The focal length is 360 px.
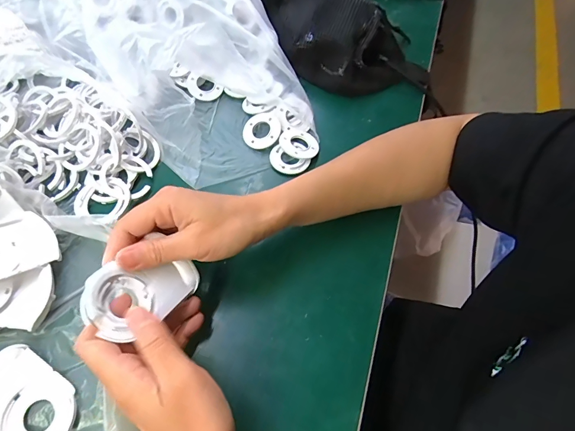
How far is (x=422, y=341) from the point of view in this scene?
40.0 centimetres

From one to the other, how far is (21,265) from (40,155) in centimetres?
12.3

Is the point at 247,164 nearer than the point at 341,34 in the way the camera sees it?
Yes

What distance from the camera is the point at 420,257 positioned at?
3.497 feet

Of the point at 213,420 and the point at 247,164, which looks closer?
the point at 213,420

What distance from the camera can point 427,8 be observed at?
1.993 ft

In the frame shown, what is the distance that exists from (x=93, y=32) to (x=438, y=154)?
42.1cm

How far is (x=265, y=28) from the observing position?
0.45m

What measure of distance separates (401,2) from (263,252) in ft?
1.62

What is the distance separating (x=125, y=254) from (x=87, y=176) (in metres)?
0.17

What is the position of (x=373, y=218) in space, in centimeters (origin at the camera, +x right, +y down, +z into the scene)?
(8.4, 0.3, 35.3)

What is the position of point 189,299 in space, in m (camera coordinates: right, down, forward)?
(-0.080, 0.069, 0.287)

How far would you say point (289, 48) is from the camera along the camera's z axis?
451mm

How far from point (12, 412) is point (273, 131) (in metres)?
0.35

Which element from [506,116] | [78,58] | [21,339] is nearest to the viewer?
[21,339]

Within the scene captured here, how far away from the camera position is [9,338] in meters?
0.29

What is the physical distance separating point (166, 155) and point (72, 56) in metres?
0.17

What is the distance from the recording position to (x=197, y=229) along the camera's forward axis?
10.25 inches

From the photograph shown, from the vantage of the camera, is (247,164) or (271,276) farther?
(247,164)

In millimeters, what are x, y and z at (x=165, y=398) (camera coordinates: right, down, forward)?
(-71, 106, 203)

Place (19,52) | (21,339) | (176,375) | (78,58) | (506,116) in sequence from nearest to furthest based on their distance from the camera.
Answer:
(176,375)
(21,339)
(506,116)
(19,52)
(78,58)

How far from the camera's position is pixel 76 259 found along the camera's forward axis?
1.091 ft

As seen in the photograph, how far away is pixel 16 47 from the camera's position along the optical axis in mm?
367
